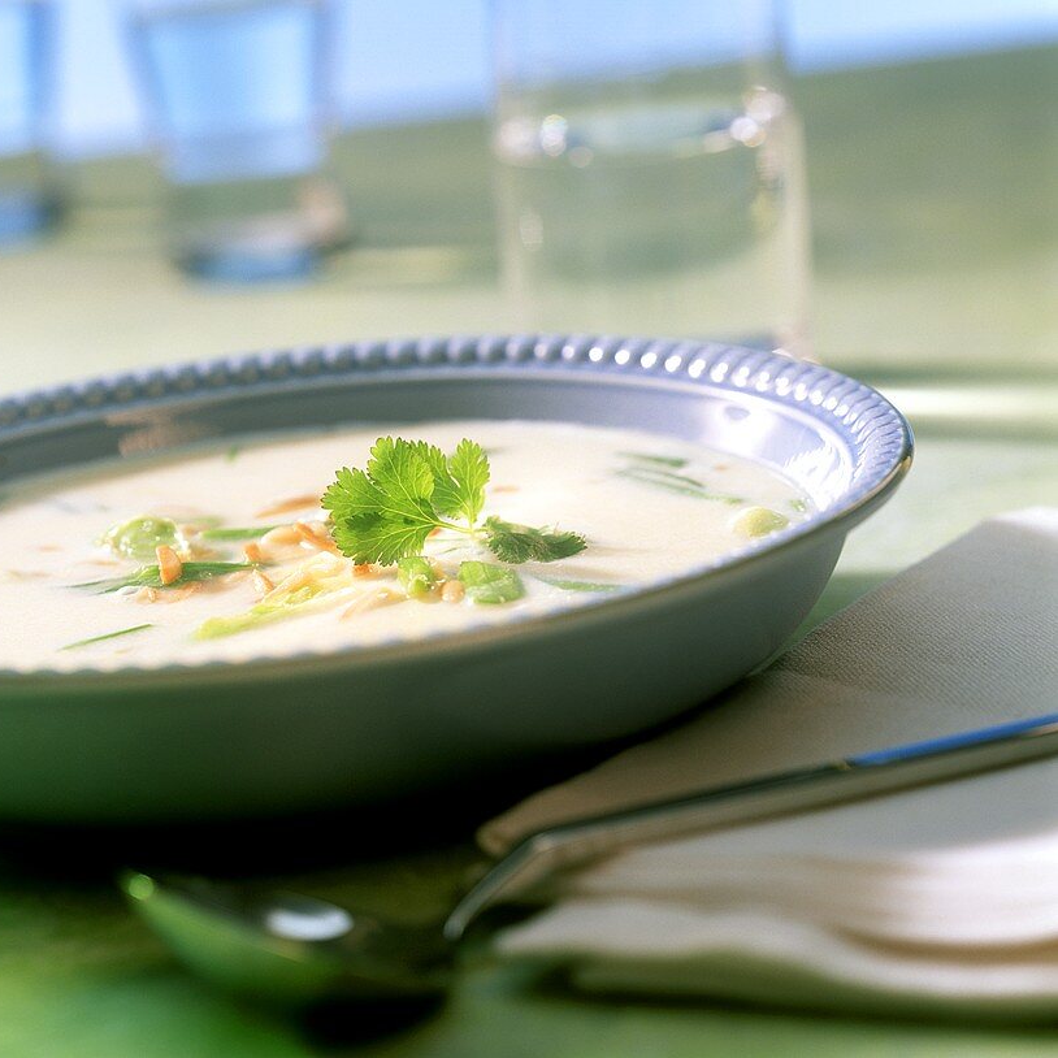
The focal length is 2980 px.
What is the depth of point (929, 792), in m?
0.44
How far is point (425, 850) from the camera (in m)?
0.46
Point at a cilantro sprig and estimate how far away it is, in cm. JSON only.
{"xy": [429, 506], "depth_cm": 50.5}
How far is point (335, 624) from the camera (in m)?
0.48
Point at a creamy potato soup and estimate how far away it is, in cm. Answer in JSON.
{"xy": [277, 549], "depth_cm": 52.7}
